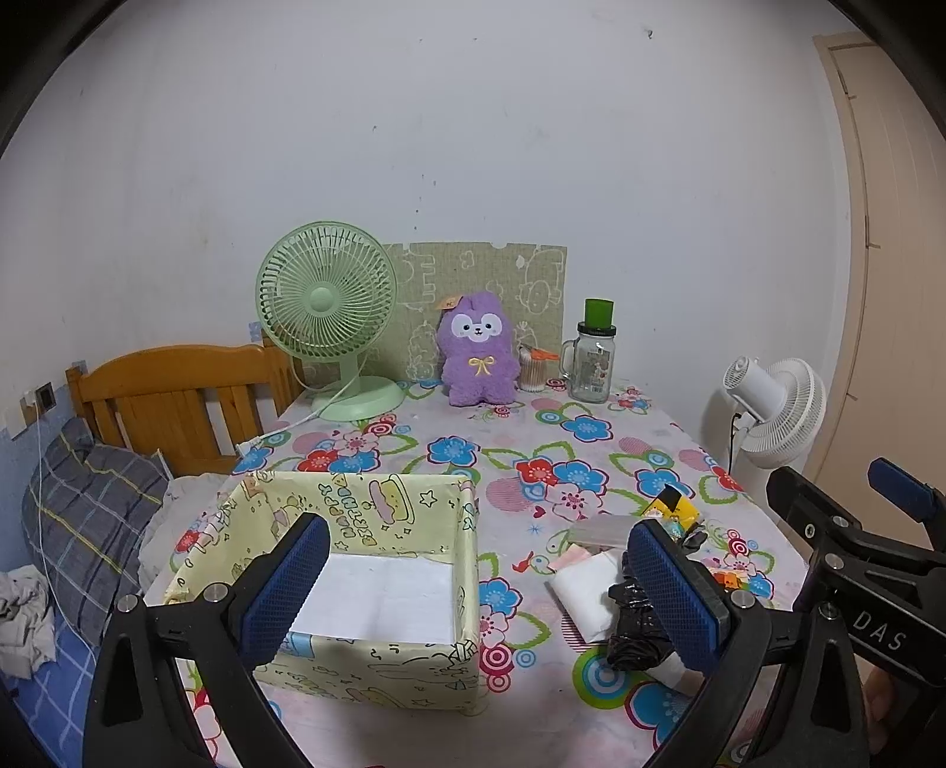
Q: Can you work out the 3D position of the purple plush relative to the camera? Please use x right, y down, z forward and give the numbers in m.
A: (-0.004, -0.139, 0.634)
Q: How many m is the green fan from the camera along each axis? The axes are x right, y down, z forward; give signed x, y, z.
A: (-0.208, -0.173, 0.455)
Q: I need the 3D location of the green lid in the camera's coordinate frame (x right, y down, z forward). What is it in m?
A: (0.216, -0.181, 0.598)
